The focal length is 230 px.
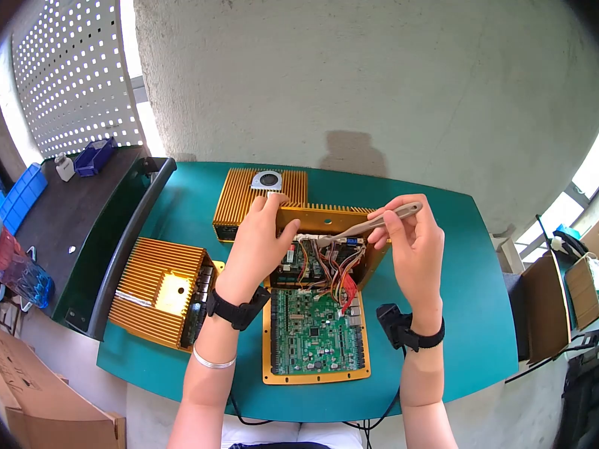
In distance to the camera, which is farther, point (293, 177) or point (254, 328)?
point (293, 177)

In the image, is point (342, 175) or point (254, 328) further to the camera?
point (342, 175)

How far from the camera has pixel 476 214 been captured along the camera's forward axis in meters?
0.59

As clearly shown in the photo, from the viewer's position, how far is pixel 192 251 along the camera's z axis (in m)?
0.37

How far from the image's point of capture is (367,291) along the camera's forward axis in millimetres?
418

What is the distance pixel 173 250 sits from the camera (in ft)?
1.21

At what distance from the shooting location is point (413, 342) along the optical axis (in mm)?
232

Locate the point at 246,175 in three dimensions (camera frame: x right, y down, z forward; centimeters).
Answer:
(-11.7, -10.8, 49.3)

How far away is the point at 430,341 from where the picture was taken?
0.726ft

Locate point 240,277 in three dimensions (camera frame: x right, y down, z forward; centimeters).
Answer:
(-6.7, 6.0, 25.3)

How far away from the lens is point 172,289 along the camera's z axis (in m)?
0.34

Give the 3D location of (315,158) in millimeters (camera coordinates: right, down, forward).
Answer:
(44, -182, 613)

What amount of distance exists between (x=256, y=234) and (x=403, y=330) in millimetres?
226

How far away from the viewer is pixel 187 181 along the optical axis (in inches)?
22.38

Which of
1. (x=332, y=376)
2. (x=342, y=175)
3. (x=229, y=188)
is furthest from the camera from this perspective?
(x=342, y=175)

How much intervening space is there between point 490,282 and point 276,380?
22.61 inches

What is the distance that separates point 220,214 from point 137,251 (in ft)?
0.61

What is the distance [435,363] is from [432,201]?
1.743ft

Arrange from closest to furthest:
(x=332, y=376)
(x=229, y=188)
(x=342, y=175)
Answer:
(x=332, y=376)
(x=229, y=188)
(x=342, y=175)

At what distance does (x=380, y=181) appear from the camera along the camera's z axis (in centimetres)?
66.3

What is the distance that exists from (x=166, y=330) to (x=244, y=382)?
14.8 cm

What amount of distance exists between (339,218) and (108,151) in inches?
24.46
